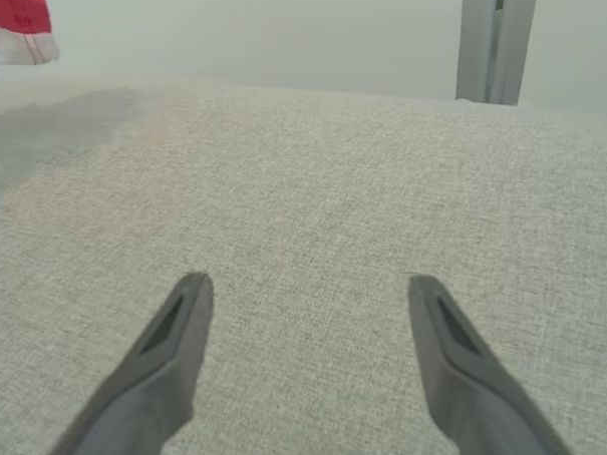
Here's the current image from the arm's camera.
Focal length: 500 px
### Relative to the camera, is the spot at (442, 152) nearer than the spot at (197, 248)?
no

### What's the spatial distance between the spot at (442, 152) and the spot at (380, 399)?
The spot at (442, 152) and the spot at (380, 399) are 162 mm apart.

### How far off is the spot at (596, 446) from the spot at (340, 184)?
Measured in 3D, the distance from the spot at (340, 184) to the spot at (596, 446) is 158 mm.

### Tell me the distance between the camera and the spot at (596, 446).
The depth at the spot at (596, 446) is 138 mm.

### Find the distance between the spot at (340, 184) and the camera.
The range from the camera to the spot at (340, 184) is 257 mm.

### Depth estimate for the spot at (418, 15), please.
Along the camera's viewing axis, the spot at (418, 15) is 595 mm out.

